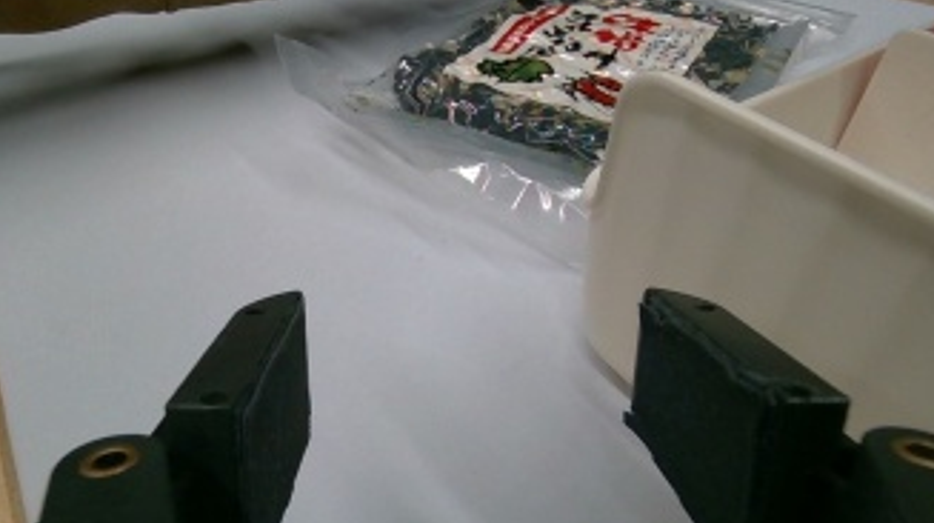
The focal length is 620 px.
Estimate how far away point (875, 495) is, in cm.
6.1
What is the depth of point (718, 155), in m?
0.107
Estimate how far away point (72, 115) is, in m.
0.332
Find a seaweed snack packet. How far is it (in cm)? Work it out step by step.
Pixel: (524, 81)
Edge pixels: (395, 74), (778, 74)
Apparent size = 778 - 395 = 383 px
Actual size ≈ 18.1 cm
Distance = focal length · actual size / apparent size = 620 · 18.1 / 383 = 29.3 cm
